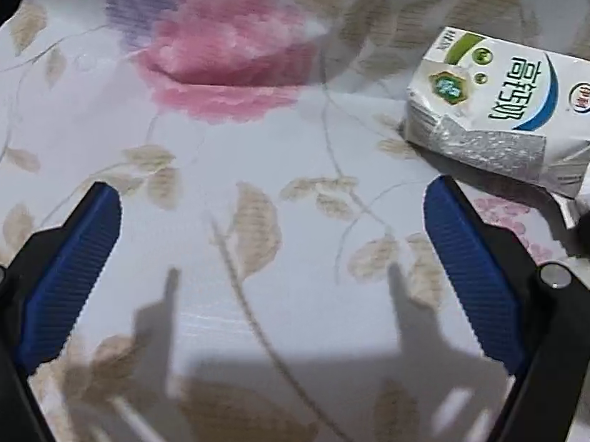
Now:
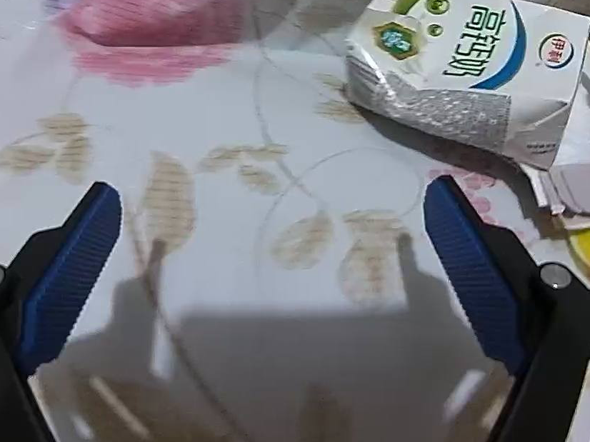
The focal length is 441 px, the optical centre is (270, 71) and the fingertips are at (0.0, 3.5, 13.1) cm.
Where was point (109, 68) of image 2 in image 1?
[189, 105]
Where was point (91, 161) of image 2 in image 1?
[180, 189]
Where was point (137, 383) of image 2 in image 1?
[233, 383]
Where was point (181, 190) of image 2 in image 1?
[266, 216]
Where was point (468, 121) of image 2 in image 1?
[510, 158]
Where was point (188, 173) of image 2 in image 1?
[271, 201]
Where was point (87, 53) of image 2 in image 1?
[166, 89]
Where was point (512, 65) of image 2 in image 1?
[546, 110]
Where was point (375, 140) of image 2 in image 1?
[429, 173]
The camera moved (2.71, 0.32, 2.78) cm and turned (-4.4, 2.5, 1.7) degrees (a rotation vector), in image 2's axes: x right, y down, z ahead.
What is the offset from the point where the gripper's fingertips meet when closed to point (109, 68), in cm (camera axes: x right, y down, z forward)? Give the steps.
Match in image 1: (189, 105)
Lens distortion: too large to triangulate
Depth by eye ≈ 21.8 cm
Right of the camera ≈ -8.3 cm
Down from the camera ≈ -0.1 cm
From the fingertips = (right, down, depth) − fingertips = (-8.3, -0.1, 21.8) − (0.0, 3.5, 13.1) = (-8.3, -3.6, 8.7) cm
Between the fingers? no
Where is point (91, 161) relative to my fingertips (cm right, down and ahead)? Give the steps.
Match in image 1: (180, 189)
Lens distortion: too large to triangulate
Depth by eye ≈ 17.7 cm
Right of the camera ≈ -7.8 cm
Down from the camera ≈ 3.9 cm
From the fingertips = (right, down, depth) − fingertips = (-7.8, 3.9, 17.7) − (0.0, 3.5, 13.1) = (-7.8, 0.4, 4.6) cm
Between the fingers? no
